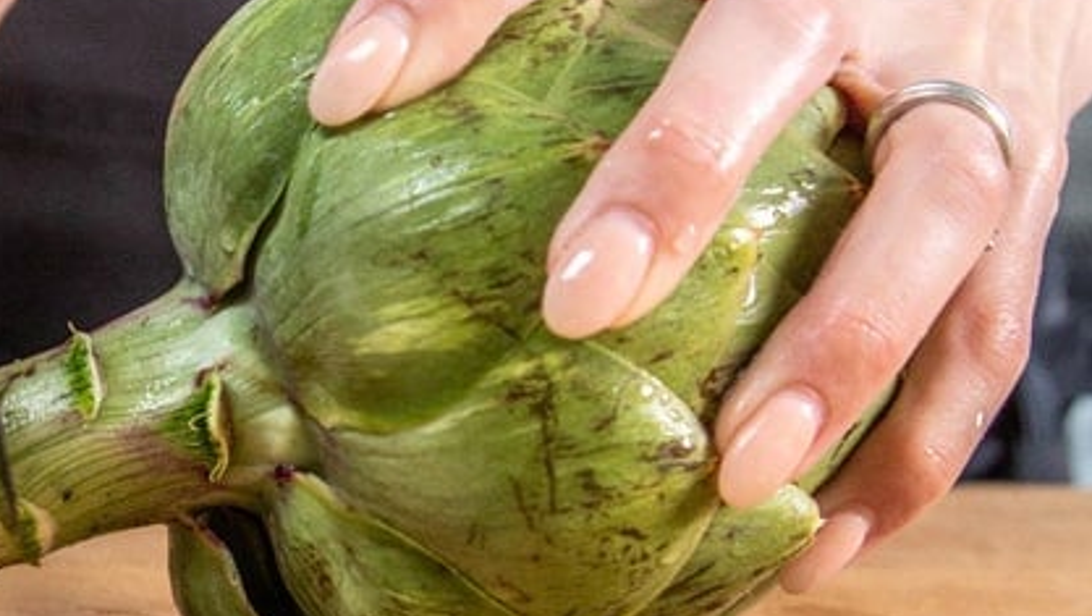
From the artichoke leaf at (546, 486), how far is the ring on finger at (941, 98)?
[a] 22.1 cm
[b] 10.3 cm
b
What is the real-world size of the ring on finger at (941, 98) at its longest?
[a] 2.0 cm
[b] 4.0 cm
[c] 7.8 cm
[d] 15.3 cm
a
